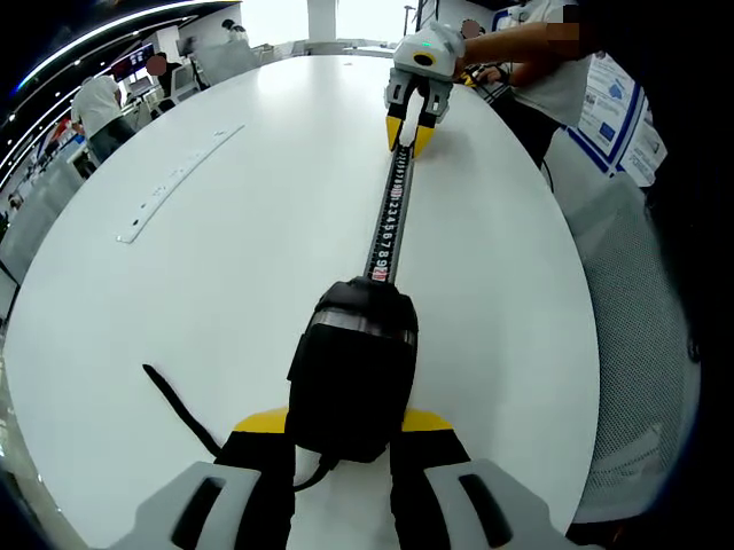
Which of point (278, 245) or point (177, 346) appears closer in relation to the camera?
point (177, 346)

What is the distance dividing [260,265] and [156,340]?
0.121 metres

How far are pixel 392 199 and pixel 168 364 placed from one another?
0.842 ft

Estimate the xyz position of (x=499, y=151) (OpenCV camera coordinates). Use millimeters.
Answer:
(276, -259, 338)

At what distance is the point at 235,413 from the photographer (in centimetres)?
14.0

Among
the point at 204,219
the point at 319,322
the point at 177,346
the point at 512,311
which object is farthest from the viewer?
the point at 204,219

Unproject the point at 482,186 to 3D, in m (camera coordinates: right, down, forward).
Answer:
(0.174, -0.139, 0.270)

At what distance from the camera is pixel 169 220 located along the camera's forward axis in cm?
22.7

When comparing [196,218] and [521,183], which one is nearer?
[196,218]

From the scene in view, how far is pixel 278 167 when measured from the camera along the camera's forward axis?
10.56 inches

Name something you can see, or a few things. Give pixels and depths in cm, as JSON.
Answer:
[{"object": "blade", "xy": [390, 218], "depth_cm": 21.7}, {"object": "case", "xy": [354, 355], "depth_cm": 7.8}]

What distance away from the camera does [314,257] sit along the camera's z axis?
203 mm

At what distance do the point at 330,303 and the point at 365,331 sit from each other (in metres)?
0.017

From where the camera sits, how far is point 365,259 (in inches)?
7.98

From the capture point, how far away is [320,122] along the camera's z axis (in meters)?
0.344

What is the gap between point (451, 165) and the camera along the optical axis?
287mm

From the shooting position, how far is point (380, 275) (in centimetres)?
18.6

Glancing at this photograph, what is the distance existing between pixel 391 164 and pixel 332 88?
446mm
